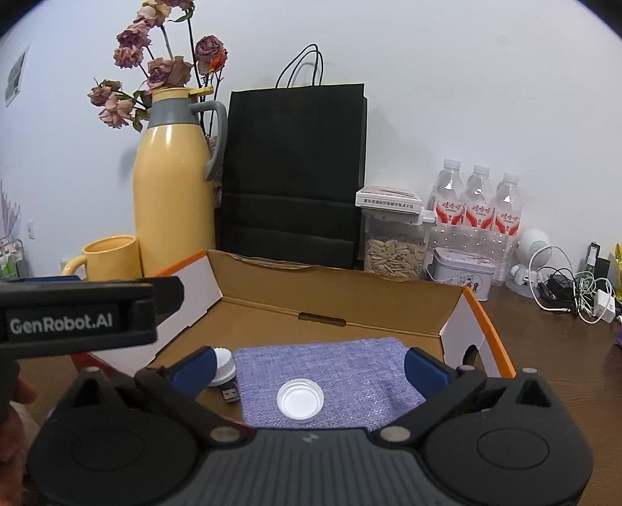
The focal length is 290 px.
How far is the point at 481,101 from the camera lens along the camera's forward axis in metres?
0.412

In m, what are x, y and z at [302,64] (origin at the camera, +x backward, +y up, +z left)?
(-0.475, 0.443, 0.019)

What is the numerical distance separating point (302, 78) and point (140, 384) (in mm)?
608

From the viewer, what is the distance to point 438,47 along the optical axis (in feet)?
1.280

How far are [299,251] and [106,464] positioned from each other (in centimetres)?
47.4

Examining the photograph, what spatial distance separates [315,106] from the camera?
41.2cm

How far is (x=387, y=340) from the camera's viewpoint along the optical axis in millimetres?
246

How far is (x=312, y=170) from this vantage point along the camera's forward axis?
1.483ft

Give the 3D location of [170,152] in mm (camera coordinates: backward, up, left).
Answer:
(-358, 187, 206)

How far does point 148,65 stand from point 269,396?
54.5 centimetres

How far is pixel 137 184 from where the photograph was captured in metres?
0.372

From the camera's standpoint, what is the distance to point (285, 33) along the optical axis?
17.77 inches

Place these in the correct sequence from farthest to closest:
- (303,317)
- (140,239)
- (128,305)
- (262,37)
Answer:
(262,37) → (140,239) → (303,317) → (128,305)

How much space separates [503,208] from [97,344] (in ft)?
1.944

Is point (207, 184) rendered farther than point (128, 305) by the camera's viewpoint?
Yes

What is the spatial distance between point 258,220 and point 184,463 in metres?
0.491

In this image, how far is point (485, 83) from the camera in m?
0.393

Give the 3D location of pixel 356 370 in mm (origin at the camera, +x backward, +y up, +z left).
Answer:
(-206, -67, -33)

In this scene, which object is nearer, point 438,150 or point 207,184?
point 207,184

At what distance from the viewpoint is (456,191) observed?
46.9 cm

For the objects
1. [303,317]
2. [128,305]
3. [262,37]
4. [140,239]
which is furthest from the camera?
[262,37]

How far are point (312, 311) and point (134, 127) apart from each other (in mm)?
493

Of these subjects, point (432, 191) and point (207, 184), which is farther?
point (432, 191)
